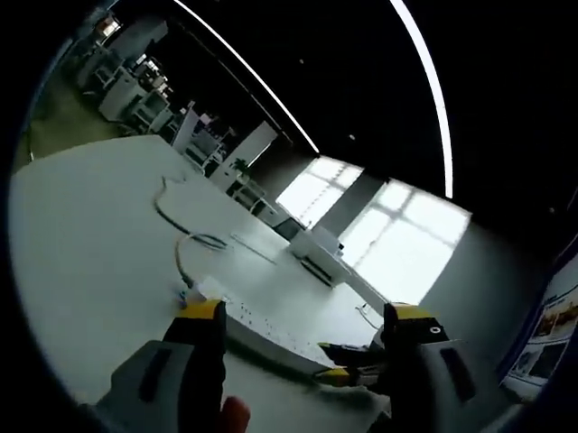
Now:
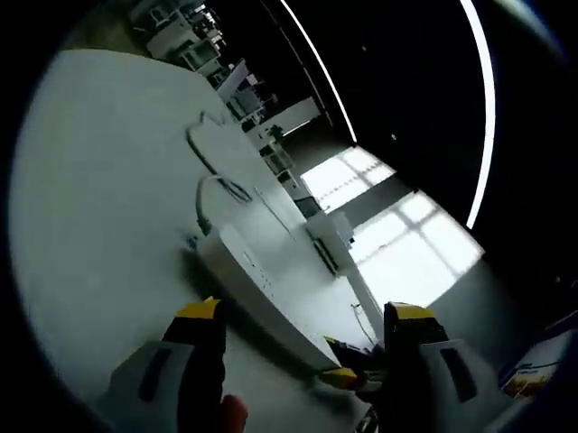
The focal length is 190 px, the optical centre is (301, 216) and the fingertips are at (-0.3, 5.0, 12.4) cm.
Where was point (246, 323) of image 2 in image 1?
[237, 344]
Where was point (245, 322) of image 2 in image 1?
[236, 344]
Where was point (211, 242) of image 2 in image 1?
[194, 296]
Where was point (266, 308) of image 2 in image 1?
[249, 334]
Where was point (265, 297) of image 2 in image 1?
[246, 326]
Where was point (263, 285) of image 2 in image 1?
[241, 316]
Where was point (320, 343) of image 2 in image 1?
[309, 352]
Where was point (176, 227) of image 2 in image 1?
[167, 286]
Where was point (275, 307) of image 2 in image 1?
[256, 332]
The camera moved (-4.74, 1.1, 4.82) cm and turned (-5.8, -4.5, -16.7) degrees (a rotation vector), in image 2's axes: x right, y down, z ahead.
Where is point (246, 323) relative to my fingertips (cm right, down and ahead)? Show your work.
In image 1: (237, 344)
Lens distortion: too large to triangulate
Estimated depth ≈ 15.2 cm
Right of the camera ≈ -5.2 cm
Down from the camera ≈ 10.0 cm
Offset = (right, down, depth) - fingertips = (-5.2, 10.0, 15.2) - (-0.3, 5.0, 12.4) = (-4.9, 5.0, 2.8) cm
Is that point where the fingertips would close? no
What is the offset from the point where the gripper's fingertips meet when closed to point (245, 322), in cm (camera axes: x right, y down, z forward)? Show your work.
In image 1: (236, 344)
Lens distortion: too large to triangulate
Estimated depth ≈ 15.2 cm
Right of the camera ≈ -5.3 cm
Down from the camera ≈ 9.9 cm
Offset = (right, down, depth) - fingertips = (-5.3, 9.9, 15.2) - (-0.3, 5.0, 12.4) = (-5.0, 4.9, 2.8) cm
Is that point where the fingertips would close? no
